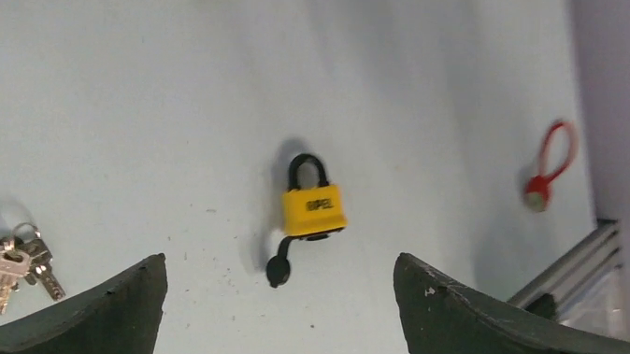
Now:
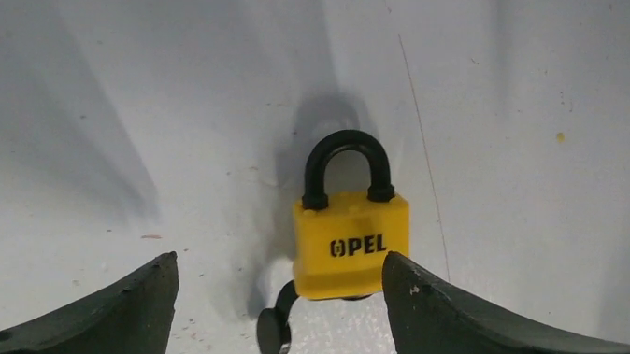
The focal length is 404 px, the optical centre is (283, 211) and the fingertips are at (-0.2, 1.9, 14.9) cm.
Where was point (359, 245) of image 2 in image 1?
[319, 204]
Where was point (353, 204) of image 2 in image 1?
[313, 186]
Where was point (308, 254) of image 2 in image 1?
[295, 211]
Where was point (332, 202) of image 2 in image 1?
[302, 187]
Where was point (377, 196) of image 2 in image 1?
[322, 184]
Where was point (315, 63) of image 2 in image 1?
[287, 124]
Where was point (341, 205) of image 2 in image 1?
[307, 187]
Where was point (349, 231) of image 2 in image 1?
[313, 197]
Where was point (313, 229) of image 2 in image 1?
[296, 197]
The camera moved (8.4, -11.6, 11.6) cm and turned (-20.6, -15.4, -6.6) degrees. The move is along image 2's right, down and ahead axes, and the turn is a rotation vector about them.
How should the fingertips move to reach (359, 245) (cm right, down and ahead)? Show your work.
In image 1: (319, 204)
Lens distortion: small
Corrected for the turn = (319, 204) rotated by (20.6, 15.4, 6.6) degrees = (452, 57)
Disparity in y = 57 − 245 = -188 px
Pixels from centre = 57 − 211 = -154 px
Depth = (focal length × move down − pixels from centre × move ahead) / disparity = (404 × (-11.6) − (-154) × 11.6) / (-188) = (-4686.4 − (-1786.4)) / (-188) = -2900 / (-188) = 15.4 cm
Right of the camera = (x − centre x) × depth / focal length = (359 − 283) × 15.4 / 404 = 2.9 cm
Down from the camera = (y − centre y) × depth / focal length = (245 − 211) × 15.4 / 404 = 1.3 cm
From the fingertips = (right, down, depth) − fingertips = (2.9, 1.3, 15.4) − (-0.2, 1.9, 14.9) = (3.1, -0.6, 0.5) cm
Between the fingers? maybe
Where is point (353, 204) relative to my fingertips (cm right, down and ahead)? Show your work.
In image 1: (313, 186)
Lens distortion: small
Corrected for the turn = (313, 186) rotated by (20.6, 15.4, 6.6) degrees = (449, 34)
Disparity in y = 34 − 204 = -170 px
Pixels from centre = 34 − 211 = -177 px
Depth = (focal length × move down − pixels from centre × move ahead) / disparity = (404 × (-11.6) − (-177) × 11.6) / (-170) = (-4686.4 − (-2053.2)) / (-170) = -2633.2 / (-170) = 15.5 cm
Right of the camera = (x − centre x) × depth / focal length = (353 − 283) × 15.5 / 404 = 2.7 cm
Down from the camera = (y − centre y) × depth / focal length = (204 − 211) × 15.5 / 404 = -0.3 cm
From the fingertips = (right, down, depth) − fingertips = (2.7, -0.3, 15.5) − (-0.2, 1.9, 14.9) = (2.9, -2.2, 0.6) cm
Between the fingers? no
